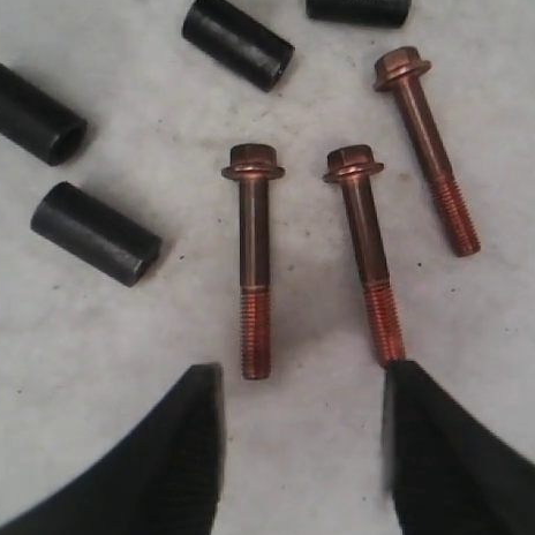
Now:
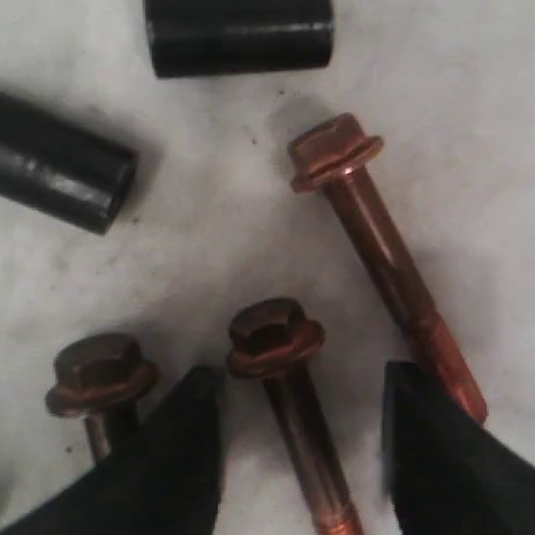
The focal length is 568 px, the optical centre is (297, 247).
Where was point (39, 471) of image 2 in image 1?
[202, 227]
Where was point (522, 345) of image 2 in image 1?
[507, 220]
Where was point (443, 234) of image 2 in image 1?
[461, 141]
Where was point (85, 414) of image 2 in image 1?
[245, 178]
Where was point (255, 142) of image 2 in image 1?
[354, 65]
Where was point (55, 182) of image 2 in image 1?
[248, 52]
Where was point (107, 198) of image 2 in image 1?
[278, 64]
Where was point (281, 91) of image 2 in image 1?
[372, 41]
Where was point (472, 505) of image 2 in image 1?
on the gripper
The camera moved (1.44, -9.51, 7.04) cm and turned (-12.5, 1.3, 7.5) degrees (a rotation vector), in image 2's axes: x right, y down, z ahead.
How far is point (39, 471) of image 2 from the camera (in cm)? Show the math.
Match in image 1: (202, 227)
Lens distortion: small
Without the rotation = (202, 227) rotated by (12.5, -1.3, -7.5) degrees = (175, 114)
Shift in y = 114 - 471 = -357 px
Pixels from centre = 114 - 247 = -133 px
Depth = (focal length · move down - pixels from centre · move ahead) / shift = (568 · (-9.51) - (-133) · 7.04) / (-357) = (-5401.68 - (-936.32)) / (-357) = -4465.36 / (-357) = 12.5 cm
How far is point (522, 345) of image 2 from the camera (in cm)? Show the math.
Match in image 1: (507, 220)
Lens distortion: small
Without the rotation = (507, 220) rotated by (12.5, -1.3, -7.5) degrees = (487, 66)
Shift in y = 66 - 345 = -279 px
Pixels from centre = 66 - 247 = -181 px
Depth = (focal length · move down - pixels from centre · move ahead) / shift = (568 · (-9.51) - (-181) · 7.04) / (-279) = (-5401.68 - (-1274.24)) / (-279) = -4127.44 / (-279) = 14.8 cm
